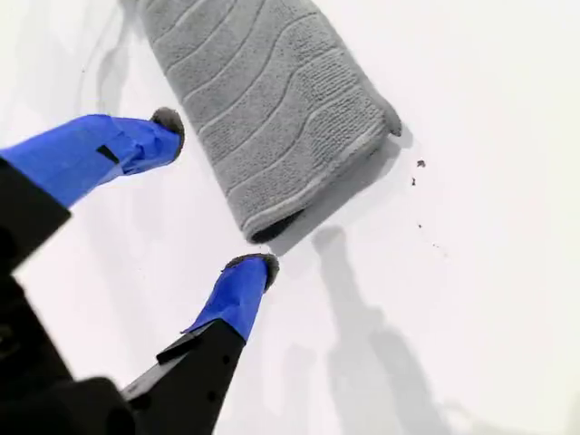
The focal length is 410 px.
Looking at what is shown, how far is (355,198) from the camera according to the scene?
20.8cm

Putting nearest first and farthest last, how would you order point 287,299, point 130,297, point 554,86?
point 554,86 → point 287,299 → point 130,297

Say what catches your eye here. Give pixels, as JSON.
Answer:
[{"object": "towel", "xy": [262, 108]}]

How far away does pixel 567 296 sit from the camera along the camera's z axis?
15.1cm

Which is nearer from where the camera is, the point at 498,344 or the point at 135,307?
the point at 498,344

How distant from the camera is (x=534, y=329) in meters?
0.16

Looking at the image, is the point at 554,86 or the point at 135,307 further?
the point at 135,307

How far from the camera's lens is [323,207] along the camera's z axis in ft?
0.72

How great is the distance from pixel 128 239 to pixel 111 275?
0.115 feet

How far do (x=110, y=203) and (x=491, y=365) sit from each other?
0.31m

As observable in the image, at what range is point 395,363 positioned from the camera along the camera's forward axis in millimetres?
189

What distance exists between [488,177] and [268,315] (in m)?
0.14

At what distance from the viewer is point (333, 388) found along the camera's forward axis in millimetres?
209

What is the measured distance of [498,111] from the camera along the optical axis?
6.72 inches

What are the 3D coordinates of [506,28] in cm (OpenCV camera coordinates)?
(8.9, -7.9, 17.2)

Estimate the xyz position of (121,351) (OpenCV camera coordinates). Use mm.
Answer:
(-135, 105, 323)

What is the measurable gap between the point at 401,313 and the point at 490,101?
0.10 metres

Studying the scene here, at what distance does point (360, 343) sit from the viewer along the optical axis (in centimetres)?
20.1
